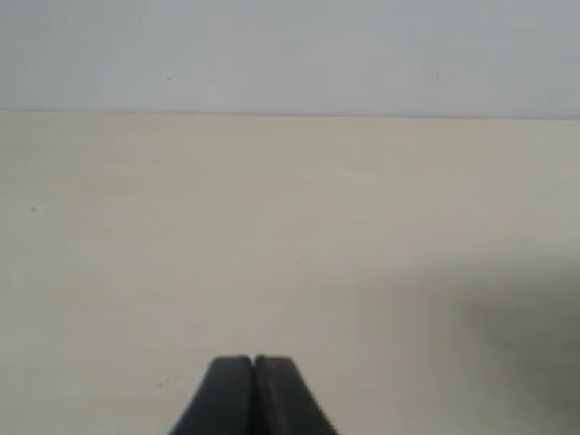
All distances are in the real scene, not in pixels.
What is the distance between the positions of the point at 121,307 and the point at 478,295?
22.1cm

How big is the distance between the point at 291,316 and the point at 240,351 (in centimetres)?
4.4

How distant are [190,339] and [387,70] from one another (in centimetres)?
36.4

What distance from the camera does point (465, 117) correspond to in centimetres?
70.1

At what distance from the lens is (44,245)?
18.52 inches

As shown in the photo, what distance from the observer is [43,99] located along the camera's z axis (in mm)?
648

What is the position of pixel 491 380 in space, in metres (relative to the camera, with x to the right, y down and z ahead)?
(0.108, 0.088, 0.396)

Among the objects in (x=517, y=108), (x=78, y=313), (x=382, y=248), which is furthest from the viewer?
(x=517, y=108)

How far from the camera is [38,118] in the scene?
64.1cm

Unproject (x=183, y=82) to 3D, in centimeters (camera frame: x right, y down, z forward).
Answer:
(-9.8, -12.4, 65.3)

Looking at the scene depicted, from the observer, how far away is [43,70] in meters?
0.633

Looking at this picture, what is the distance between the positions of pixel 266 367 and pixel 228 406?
0.61 inches

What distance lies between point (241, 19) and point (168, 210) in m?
0.206

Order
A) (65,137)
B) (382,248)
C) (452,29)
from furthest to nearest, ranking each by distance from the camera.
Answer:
(452,29), (65,137), (382,248)

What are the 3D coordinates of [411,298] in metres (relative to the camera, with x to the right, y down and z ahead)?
(0.075, 0.050, 0.451)

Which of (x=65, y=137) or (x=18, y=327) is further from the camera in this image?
(x=65, y=137)

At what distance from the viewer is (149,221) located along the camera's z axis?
0.505 m

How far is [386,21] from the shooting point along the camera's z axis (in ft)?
2.109

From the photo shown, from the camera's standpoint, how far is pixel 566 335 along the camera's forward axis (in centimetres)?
43.4

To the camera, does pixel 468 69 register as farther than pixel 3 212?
Yes

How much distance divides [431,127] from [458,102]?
4.2 cm

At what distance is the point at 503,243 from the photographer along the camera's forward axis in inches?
20.26
